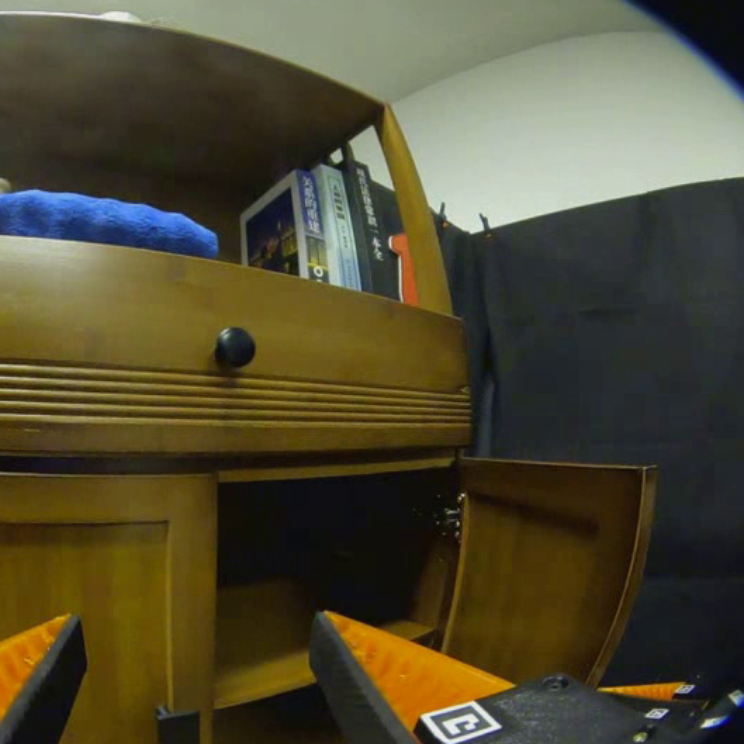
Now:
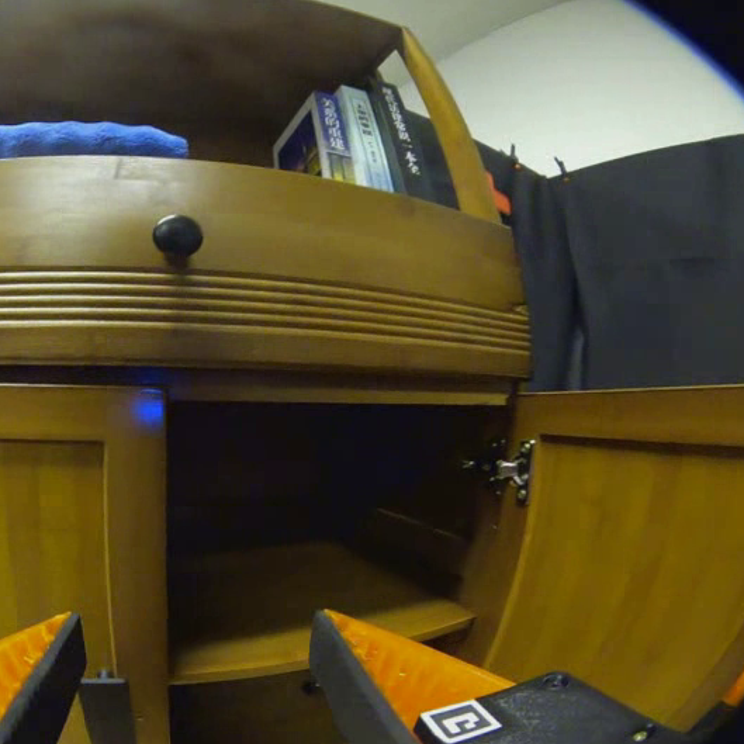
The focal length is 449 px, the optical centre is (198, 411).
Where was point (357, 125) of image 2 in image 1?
[333, 208]
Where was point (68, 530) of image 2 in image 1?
[132, 596]
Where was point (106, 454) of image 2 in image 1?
[169, 533]
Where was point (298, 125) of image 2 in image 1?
[275, 199]
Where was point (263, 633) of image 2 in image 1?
[268, 661]
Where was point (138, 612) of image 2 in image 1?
[188, 656]
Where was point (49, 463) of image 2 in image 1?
[118, 541]
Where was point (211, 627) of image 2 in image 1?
[222, 662]
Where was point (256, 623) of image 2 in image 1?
[258, 654]
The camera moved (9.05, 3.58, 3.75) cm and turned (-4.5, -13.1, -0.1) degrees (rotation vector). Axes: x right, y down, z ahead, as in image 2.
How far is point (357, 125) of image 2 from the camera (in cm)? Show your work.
Match in image 1: (333, 208)
Lens distortion: too large to triangulate
Depth by eye ≈ 37.3 cm
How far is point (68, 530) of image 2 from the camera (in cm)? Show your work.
Match in image 1: (132, 596)
Lens distortion: too large to triangulate
Depth by eye ≈ 23.3 cm
